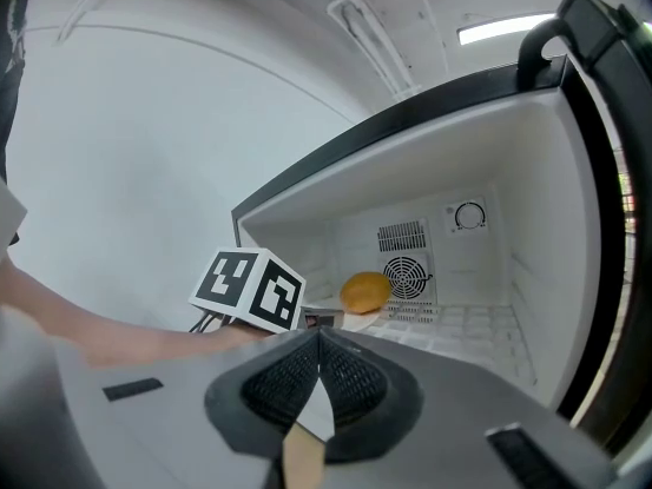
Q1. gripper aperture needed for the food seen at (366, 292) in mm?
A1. ~81 mm

